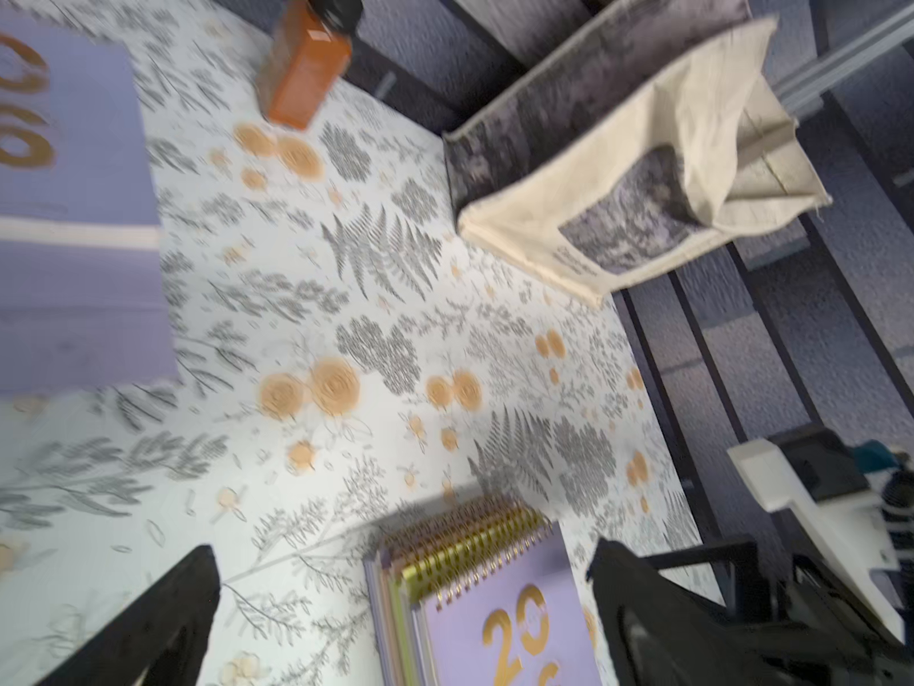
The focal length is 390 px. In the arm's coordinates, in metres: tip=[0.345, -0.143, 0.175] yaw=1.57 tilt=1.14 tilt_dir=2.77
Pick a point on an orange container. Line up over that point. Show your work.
Orange container: at (307, 60)
Where the gripper would land: (217, 575)
Gap right in the picture ≈ -0.031 m (measured parallel to the ground, though from here the point appears right of the landing spot)
Gap up in the picture ≈ 0.311 m
Picture right, in the arm's axes = (cos(yaw), sin(yaw)) = (cos(1.57), sin(1.57)) = (0.001, 1.000)
Picture up, in the arm's axes = (-sin(yaw), cos(yaw)) = (-1.000, 0.001)
Move = gap right × picture right + gap up × picture up = -0.031 × (0.001, 1.000) + 0.311 × (-1.000, 0.001) = (-0.311, -0.031) m
Goal = tip + move = (0.345, -0.143) + (-0.311, -0.031) = (0.034, -0.174) m
Length of the move = √((-0.311)² + (-0.031)²) = 0.313 m
Lined up to begin with (within 0.02 m)? 0.313 ≥ 0.02, so no
